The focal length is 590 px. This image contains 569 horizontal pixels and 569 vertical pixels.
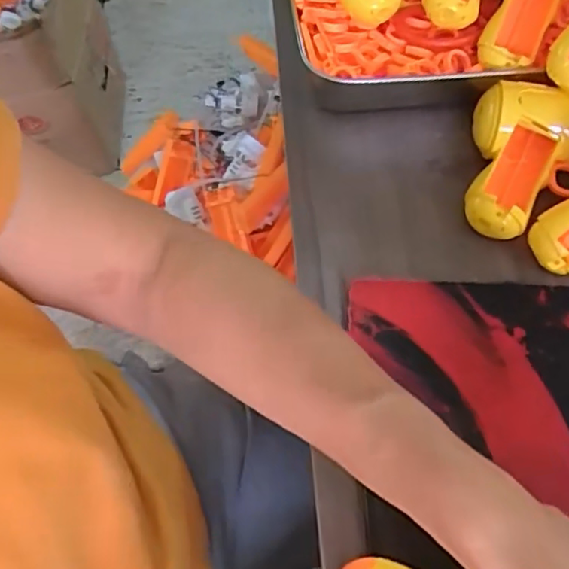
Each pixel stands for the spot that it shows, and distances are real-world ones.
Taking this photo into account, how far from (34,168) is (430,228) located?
0.27 metres

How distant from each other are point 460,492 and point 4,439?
0.16 meters

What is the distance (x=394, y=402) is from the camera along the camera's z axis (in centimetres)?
24.2

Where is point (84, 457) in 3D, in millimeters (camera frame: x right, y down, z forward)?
(-84, 70, 266)

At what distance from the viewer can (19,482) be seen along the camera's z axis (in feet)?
0.75

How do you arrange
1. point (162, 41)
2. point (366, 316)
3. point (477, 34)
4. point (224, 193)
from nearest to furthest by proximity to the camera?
point (366, 316) < point (477, 34) < point (224, 193) < point (162, 41)

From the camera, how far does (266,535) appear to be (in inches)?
19.76

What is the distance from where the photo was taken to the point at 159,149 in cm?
67.3

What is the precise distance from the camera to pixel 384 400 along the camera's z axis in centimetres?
24.3

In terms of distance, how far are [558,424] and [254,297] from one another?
0.20 meters

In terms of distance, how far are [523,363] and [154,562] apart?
0.24 meters

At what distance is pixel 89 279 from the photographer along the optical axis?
27.7 cm

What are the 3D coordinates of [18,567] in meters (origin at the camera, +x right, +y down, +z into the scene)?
(-0.095, 0.098, 0.231)

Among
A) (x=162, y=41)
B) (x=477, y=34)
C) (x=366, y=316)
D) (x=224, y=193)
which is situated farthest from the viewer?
(x=162, y=41)

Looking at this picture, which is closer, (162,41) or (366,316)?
(366,316)

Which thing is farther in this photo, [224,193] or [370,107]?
[224,193]

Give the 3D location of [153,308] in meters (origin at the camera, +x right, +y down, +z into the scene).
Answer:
(-0.064, 0.009, 0.297)

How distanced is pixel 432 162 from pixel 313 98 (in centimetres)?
11.3

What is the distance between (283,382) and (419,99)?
0.29 m

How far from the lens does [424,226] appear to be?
0.41 m

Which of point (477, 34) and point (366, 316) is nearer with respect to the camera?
point (366, 316)

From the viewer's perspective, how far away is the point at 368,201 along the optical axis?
1.432 feet

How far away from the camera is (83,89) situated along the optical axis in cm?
115.9
